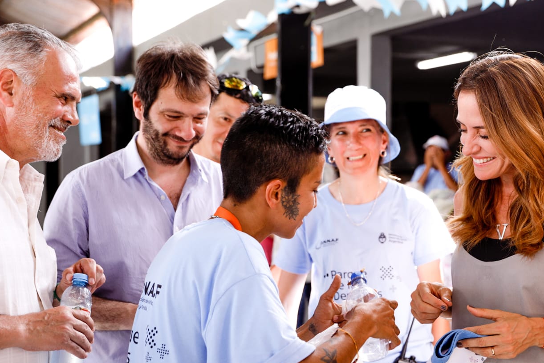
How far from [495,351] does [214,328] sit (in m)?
0.77

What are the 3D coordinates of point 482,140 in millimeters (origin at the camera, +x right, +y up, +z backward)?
(621, 122, -1654)

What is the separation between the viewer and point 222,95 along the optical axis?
3.05 m

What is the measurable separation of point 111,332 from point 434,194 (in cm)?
510

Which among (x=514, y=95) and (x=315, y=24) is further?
(x=315, y=24)

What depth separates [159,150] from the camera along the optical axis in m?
2.13

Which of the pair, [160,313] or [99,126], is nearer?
[160,313]

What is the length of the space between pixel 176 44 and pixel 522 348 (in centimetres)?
162

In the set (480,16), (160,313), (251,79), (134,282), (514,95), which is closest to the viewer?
(160,313)

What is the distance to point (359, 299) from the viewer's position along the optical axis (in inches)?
77.5

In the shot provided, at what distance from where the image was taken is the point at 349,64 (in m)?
12.4

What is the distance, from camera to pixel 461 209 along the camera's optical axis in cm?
189

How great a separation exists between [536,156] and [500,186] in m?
0.22

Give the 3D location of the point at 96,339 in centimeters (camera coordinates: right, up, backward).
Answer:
(-63, -57, -203)

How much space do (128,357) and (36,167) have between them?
16.3ft

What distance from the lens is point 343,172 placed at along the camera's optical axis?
2344 mm

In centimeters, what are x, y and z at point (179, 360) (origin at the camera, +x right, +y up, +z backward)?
(-20, -39, -121)

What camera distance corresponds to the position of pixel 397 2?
3.69m

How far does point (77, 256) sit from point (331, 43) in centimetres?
769

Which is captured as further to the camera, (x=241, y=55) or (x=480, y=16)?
(x=480, y=16)

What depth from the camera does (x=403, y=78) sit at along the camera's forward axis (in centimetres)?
1348

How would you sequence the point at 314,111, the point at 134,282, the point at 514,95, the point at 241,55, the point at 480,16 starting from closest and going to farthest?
the point at 514,95 < the point at 134,282 < the point at 241,55 < the point at 480,16 < the point at 314,111

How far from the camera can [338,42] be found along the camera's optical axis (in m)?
8.91
